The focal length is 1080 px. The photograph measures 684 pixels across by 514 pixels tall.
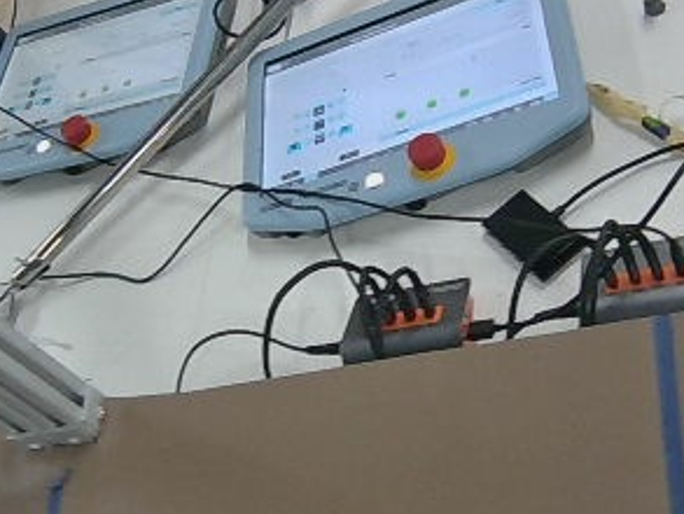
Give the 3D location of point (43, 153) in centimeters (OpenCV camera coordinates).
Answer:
(-29.4, -10.2, 106.9)

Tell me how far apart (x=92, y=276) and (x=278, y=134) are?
218 millimetres

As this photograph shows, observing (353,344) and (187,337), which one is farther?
(187,337)

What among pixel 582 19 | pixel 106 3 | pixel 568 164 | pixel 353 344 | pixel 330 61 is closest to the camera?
pixel 353 344

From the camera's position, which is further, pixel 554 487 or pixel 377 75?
pixel 377 75

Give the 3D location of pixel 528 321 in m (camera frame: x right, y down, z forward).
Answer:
(0.124, 0.043, 0.713)

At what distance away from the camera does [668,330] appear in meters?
0.586

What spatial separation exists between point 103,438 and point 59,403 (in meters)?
0.048

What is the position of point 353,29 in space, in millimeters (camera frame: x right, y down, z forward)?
(11, -204, 964)

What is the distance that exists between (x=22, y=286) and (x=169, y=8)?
0.329 m

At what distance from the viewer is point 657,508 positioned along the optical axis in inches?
21.13

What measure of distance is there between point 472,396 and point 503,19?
390 millimetres

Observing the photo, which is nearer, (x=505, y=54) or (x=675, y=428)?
(x=675, y=428)

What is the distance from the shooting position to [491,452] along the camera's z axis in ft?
1.944

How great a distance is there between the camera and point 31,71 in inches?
46.10

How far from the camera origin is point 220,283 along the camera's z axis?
2.977 ft

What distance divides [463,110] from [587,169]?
0.365ft

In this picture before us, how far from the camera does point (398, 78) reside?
906 mm

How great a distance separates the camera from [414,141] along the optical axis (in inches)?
32.27

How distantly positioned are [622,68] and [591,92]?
35 mm

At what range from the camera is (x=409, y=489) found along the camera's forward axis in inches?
23.77

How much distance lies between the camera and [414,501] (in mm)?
598

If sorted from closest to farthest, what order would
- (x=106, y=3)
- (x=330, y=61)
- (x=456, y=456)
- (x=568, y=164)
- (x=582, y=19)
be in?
(x=456, y=456) < (x=568, y=164) < (x=582, y=19) < (x=330, y=61) < (x=106, y=3)
